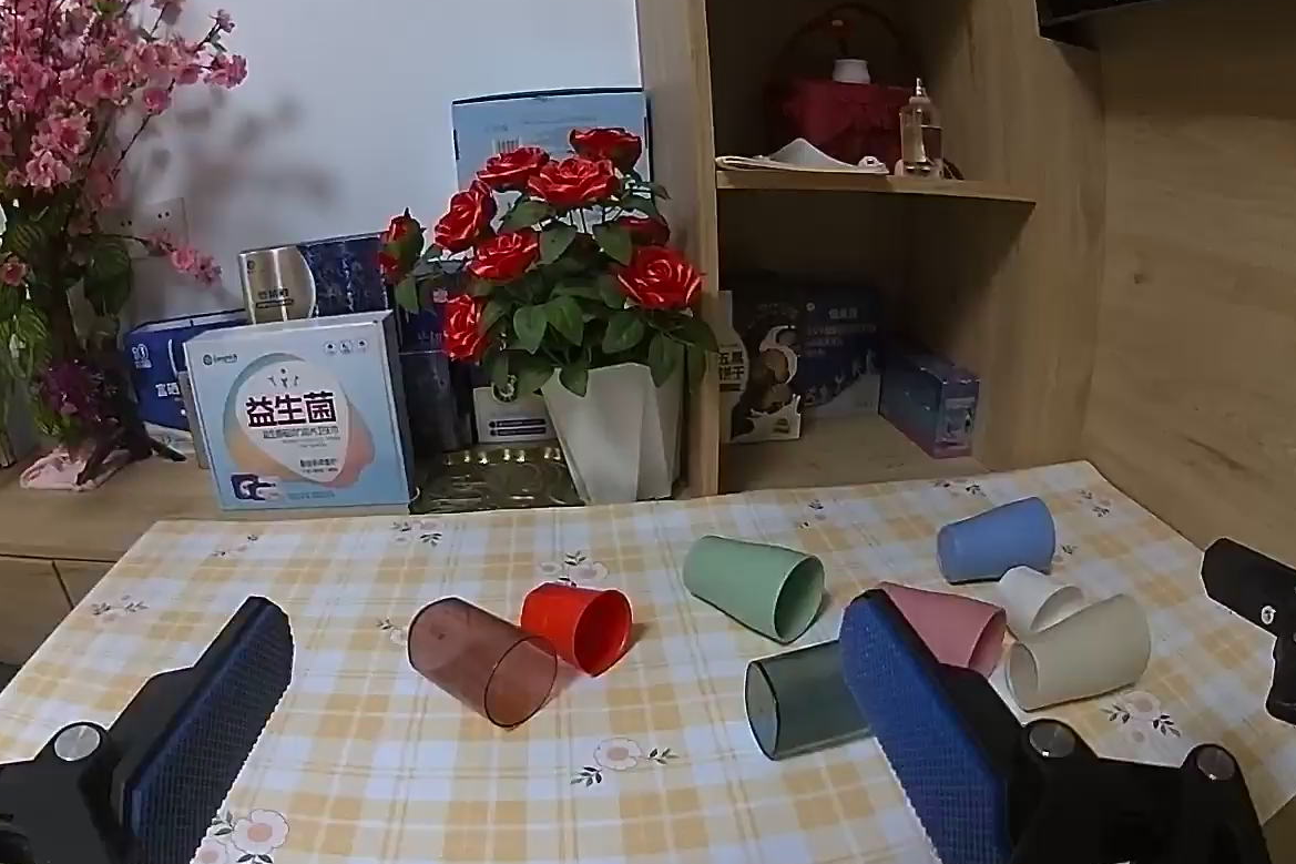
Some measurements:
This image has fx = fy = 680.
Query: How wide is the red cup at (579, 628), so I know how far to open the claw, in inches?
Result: 2.3 inches
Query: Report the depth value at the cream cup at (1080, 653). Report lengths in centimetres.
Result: 35.3 centimetres
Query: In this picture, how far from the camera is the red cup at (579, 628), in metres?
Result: 0.469 metres
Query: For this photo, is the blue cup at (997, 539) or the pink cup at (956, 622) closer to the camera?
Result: the pink cup
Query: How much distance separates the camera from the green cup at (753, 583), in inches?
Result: 19.6 inches
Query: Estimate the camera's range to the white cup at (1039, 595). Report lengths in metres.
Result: 0.421 metres
